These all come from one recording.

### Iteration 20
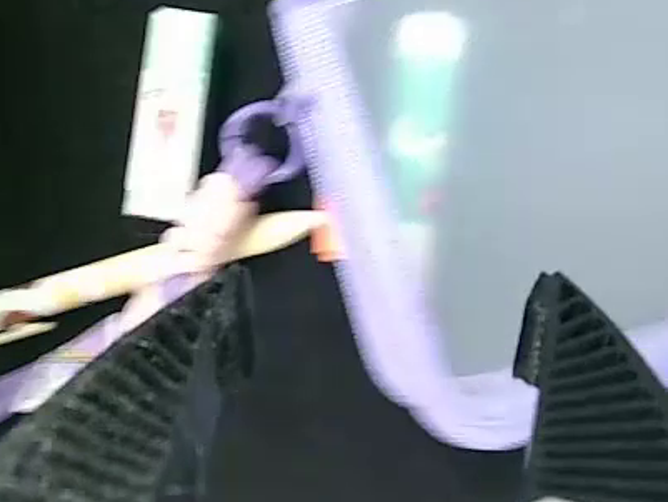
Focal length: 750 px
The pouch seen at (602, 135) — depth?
approximately 22.3 cm
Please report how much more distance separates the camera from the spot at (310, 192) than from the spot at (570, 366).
approximately 11.8 cm

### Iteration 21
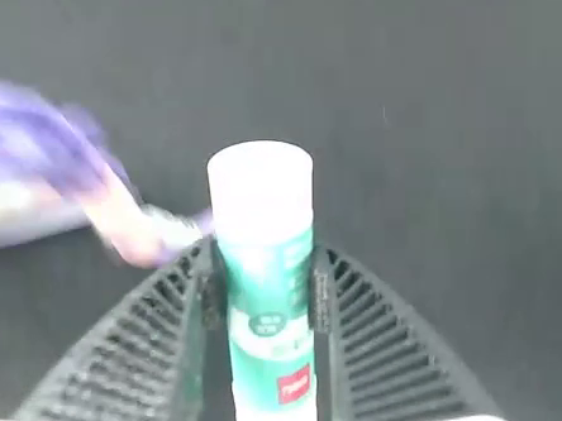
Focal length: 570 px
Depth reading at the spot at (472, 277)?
approximately 31.0 cm
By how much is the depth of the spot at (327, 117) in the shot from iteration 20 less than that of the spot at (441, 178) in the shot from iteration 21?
11.0 cm
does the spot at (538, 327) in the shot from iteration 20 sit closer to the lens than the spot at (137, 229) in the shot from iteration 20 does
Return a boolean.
true
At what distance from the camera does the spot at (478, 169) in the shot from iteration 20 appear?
approximately 22.3 cm
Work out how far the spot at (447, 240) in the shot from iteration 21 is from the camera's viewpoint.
approximately 31.7 cm
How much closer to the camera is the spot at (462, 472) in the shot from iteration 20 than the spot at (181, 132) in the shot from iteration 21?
11.9 cm
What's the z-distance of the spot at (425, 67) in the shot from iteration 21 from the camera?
approximately 35.2 cm
